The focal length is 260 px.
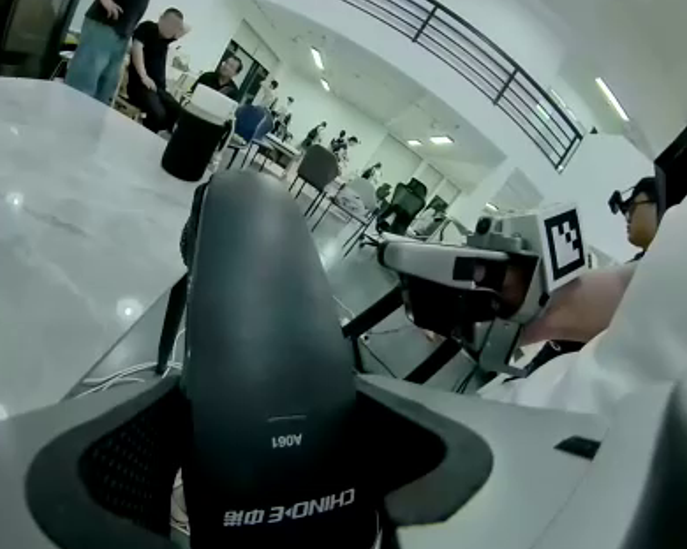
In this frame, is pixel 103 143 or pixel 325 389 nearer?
pixel 325 389

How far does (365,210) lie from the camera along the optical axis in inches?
104.13

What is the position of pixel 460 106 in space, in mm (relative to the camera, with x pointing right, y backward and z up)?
(1742, -3337, 2227)

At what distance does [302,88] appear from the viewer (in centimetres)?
421.0

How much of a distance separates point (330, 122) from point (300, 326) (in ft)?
17.259

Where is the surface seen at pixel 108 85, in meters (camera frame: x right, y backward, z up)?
(-1.348, -0.950, 1.178)

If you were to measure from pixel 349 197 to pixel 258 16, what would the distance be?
3650mm

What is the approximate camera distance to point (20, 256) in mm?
102

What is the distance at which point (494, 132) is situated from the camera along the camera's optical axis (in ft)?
11.465

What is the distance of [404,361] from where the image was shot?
1.936 metres

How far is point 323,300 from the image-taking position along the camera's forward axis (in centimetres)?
11.3

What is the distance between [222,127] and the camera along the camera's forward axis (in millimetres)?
356

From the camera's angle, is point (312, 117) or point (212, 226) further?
point (312, 117)

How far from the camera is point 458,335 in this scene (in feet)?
0.877

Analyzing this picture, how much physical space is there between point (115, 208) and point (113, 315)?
0.494 feet

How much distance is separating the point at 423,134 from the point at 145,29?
472.1 cm

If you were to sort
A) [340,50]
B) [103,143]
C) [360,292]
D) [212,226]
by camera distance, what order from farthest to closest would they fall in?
[340,50] → [360,292] → [103,143] → [212,226]

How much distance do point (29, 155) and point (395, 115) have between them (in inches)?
211.39

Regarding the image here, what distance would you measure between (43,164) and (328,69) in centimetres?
528.5

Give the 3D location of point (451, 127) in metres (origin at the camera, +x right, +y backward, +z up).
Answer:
(1.827, -3.956, 2.245)

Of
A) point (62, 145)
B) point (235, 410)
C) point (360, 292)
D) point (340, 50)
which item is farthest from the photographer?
point (340, 50)

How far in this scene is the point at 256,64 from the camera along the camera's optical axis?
374.1 cm

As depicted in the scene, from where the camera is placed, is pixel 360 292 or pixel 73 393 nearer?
pixel 73 393
